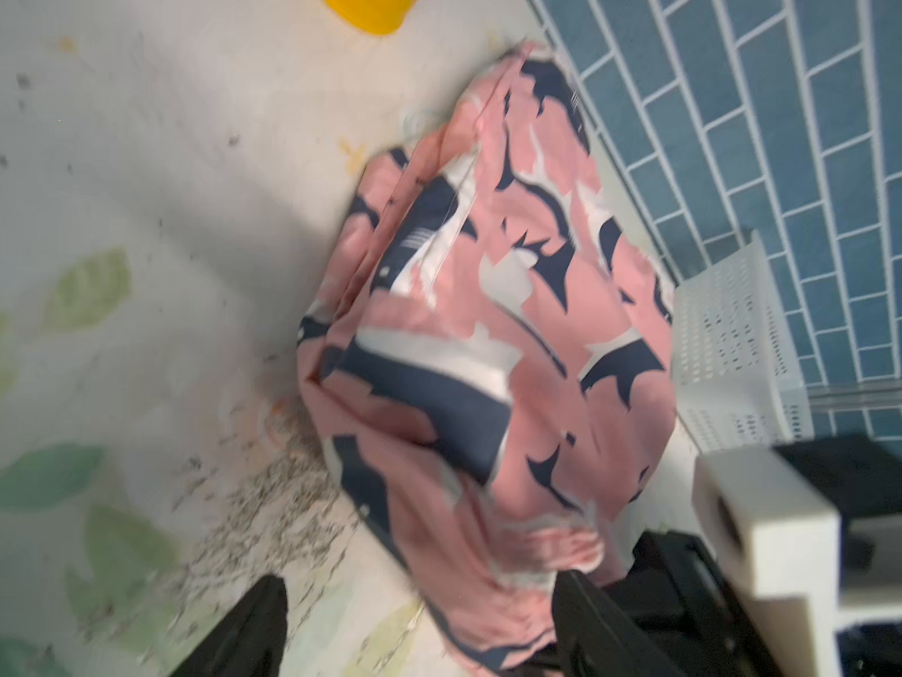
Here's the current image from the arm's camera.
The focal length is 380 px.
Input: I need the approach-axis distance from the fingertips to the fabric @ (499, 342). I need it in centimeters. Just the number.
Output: 13.9
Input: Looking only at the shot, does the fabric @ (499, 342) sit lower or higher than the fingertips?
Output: higher
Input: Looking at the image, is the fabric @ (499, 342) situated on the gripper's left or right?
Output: right
